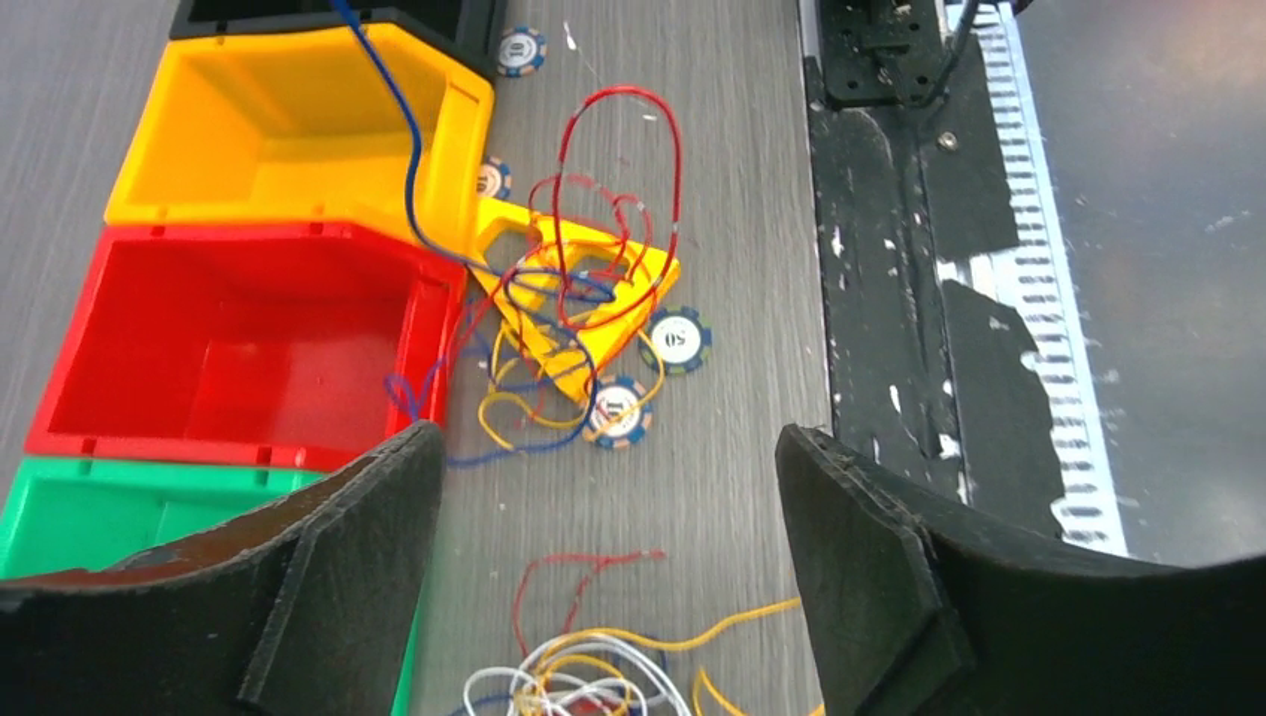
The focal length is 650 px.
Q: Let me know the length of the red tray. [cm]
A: roughly 17.8 centimeters
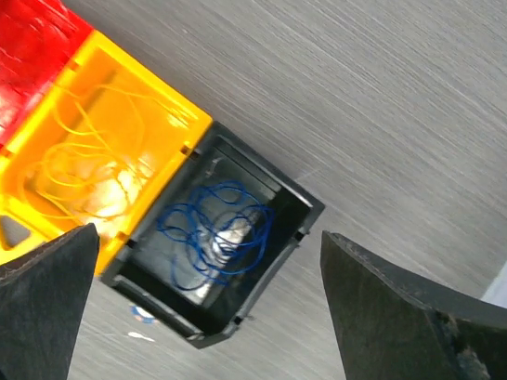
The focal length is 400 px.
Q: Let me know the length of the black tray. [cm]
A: roughly 17.5 centimeters
